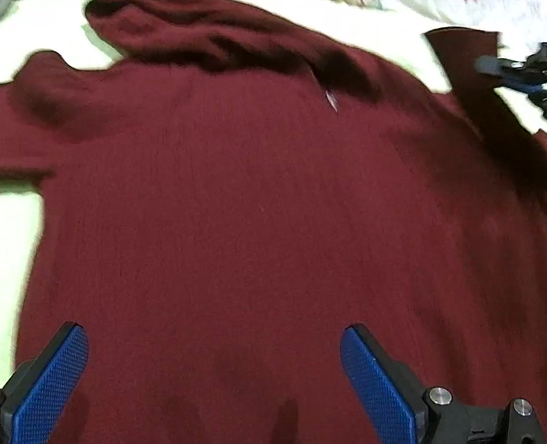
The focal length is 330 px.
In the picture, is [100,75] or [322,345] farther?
[100,75]

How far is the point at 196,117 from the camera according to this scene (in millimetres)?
261

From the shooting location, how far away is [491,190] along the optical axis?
28.1 cm

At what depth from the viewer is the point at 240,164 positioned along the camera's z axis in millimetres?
238

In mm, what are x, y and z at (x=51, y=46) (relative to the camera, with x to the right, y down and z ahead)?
(-255, -219, 297)

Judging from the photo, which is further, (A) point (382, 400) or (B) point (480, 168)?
(B) point (480, 168)

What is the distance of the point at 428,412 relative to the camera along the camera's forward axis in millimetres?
68

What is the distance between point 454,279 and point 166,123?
9.90 inches

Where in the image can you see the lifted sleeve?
(464, 48)

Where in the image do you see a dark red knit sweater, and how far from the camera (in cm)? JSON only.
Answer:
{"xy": [263, 205], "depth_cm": 21.9}

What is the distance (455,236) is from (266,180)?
0.159 metres

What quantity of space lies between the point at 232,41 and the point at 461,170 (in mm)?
260

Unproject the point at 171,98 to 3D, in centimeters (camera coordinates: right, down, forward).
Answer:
(-8.6, -10.9, 26.9)

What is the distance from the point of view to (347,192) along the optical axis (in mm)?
247

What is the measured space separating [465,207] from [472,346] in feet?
0.412

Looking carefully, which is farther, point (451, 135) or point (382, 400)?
point (451, 135)

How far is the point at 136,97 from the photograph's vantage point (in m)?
0.261

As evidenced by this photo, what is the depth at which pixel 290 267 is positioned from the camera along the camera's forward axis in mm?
196

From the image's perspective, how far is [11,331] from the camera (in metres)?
0.139
